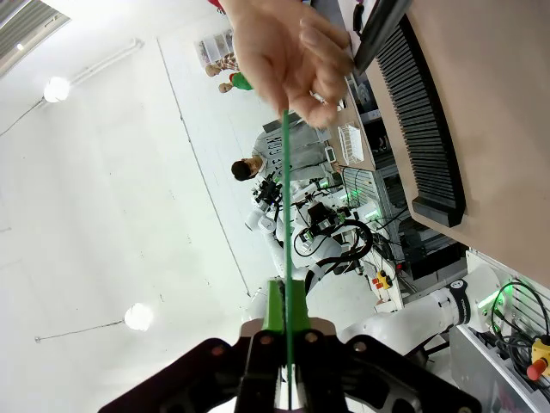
Point (72, 107) sits 4.51 m from the camera.
The depth at point (254, 239) is 5.47 m.
The distance from the camera to point (234, 209) minus the distance to point (354, 203) comes out to 2.87 m.
Point (28, 120) sits 4.29 m from the camera.
Looking through the camera, point (80, 307) is about 4.75 m away.
From the viewpoint of this photo, point (130, 301) is 5.14 m away.
From point (72, 107) to point (354, 203) it is 5.11 m.
A straight line from point (234, 209) to point (28, 120) would be 4.40 m long.
